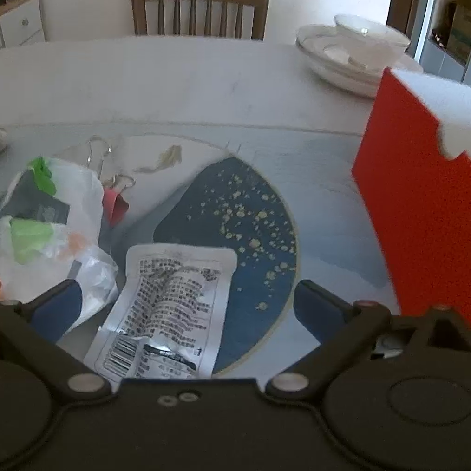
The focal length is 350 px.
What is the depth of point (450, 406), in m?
0.039
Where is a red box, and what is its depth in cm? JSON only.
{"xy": [443, 206], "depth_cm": 16.1}
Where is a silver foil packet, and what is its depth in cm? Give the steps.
Position in the image: (167, 310)
Opposite edges: (115, 303), (223, 325)
Span in pixels = √((223 − 115)² + (325 − 303)²) = 110 px
True span ≈ 6.2 cm
Depth = focal length × true span ÷ span in pixels = 350 × 6.2 ÷ 110 = 19.7 cm
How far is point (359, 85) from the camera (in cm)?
38.0
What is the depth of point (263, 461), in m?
0.038
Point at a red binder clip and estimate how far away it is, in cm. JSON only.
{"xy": [116, 204], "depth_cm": 24.8}
